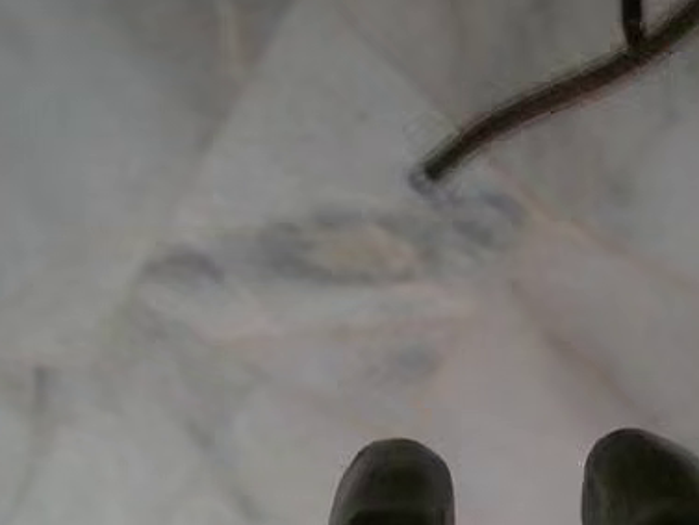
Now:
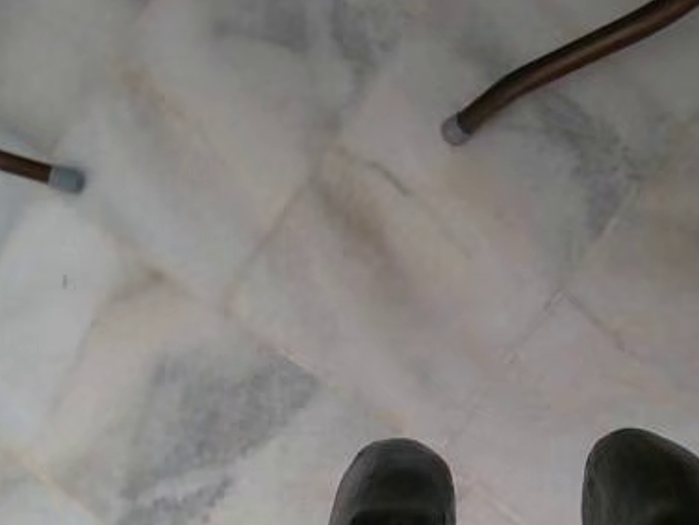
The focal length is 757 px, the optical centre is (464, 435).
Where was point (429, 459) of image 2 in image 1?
on the gripper
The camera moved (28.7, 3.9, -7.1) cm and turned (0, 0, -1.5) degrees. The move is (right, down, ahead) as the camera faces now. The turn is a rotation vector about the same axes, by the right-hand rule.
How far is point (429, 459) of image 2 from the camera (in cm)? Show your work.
In image 1: it moves with the camera, so can't triangulate
Depth by eye ≈ 10.7 cm
